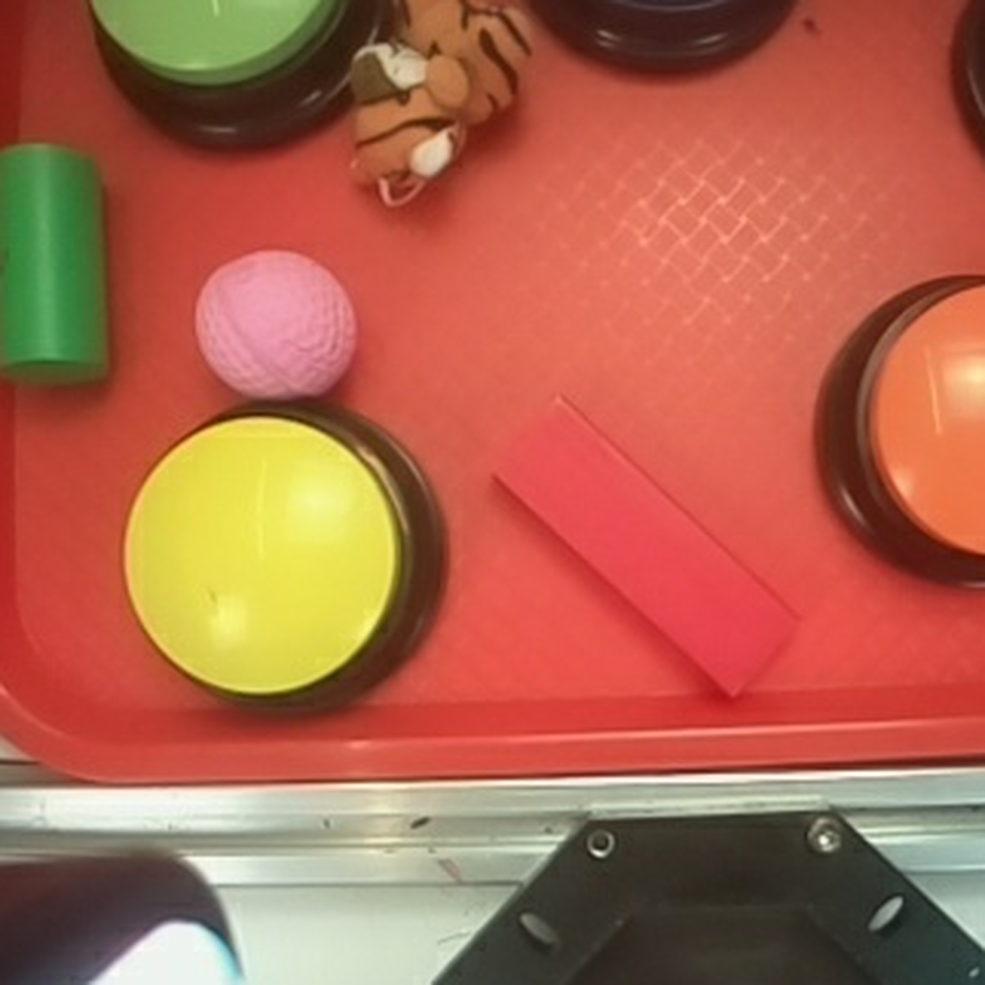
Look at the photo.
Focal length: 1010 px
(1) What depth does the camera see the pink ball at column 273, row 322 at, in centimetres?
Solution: About 26.0 centimetres from the camera.
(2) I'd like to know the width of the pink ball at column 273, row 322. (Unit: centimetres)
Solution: Approximately 4.1 centimetres.
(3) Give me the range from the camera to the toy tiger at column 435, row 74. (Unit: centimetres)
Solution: About 26.2 centimetres from the camera.
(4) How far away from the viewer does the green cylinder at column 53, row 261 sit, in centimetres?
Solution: The camera is 27.1 centimetres from the green cylinder at column 53, row 261.
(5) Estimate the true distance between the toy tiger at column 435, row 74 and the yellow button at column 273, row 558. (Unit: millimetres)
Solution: Approximately 133 millimetres.
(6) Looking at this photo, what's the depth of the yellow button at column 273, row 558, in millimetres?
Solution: 255 millimetres, roughly.
